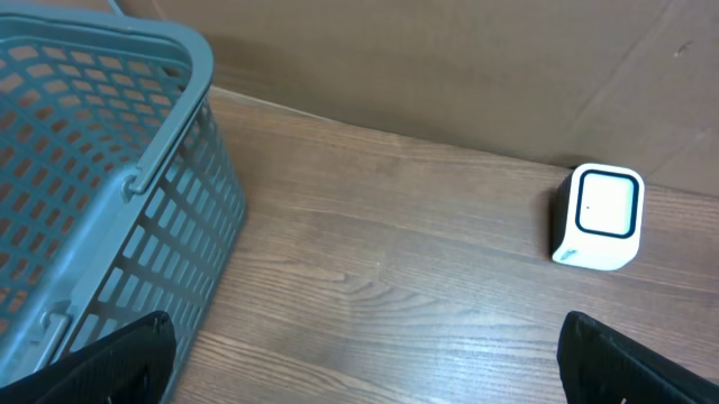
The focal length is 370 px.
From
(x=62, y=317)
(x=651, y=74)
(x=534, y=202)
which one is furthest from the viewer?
(x=534, y=202)

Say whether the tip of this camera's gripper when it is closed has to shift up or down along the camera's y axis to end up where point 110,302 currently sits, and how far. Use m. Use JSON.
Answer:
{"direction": "down", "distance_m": 0.043}

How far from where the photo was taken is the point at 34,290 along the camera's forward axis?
1.557 feet

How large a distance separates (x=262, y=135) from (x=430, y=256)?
0.35 m

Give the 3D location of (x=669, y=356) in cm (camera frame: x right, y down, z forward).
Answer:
(39.3, 19.6, 46.1)

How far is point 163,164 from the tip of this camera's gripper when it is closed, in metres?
0.25

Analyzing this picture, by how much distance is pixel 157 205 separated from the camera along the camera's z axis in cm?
31.0

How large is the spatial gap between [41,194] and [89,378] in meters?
0.53

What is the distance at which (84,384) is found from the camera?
6.6 centimetres

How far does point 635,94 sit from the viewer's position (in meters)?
0.44

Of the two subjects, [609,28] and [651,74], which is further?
[651,74]

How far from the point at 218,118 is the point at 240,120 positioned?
1.66 inches

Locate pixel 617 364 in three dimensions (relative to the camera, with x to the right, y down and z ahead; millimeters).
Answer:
(49, 31, 70)

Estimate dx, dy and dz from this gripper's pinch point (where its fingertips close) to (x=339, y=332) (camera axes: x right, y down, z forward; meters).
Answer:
(-0.028, 0.139, 0.390)

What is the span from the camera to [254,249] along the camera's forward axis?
541 mm

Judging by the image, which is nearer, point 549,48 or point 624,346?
point 624,346

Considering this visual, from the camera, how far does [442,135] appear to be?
0.61m

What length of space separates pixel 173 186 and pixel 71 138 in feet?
0.91

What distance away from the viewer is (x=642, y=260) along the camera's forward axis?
1.696 feet

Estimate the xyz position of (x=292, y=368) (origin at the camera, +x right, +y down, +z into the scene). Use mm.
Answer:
(-88, 212, 467)

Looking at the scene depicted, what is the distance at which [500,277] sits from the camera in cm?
51.2

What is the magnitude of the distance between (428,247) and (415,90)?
23.5 cm

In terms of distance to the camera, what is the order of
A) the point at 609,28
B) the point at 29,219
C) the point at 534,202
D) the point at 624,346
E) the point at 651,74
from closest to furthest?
the point at 624,346
the point at 609,28
the point at 651,74
the point at 29,219
the point at 534,202

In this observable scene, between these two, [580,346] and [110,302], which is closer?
[580,346]

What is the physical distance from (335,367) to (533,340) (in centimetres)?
26.0

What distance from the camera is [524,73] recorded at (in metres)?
0.46

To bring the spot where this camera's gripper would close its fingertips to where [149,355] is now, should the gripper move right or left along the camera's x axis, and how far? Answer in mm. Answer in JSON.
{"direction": "left", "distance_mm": 48}
